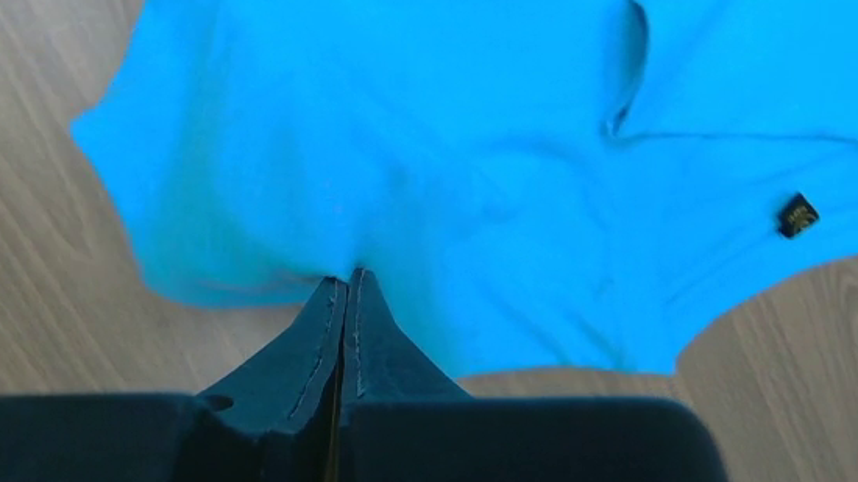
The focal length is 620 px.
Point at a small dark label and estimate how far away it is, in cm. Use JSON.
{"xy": [797, 217], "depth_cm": 26.1}
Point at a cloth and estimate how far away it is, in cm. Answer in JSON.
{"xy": [523, 74], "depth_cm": 24.6}
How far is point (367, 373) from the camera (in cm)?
8.5
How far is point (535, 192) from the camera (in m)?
0.252
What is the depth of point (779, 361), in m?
0.283
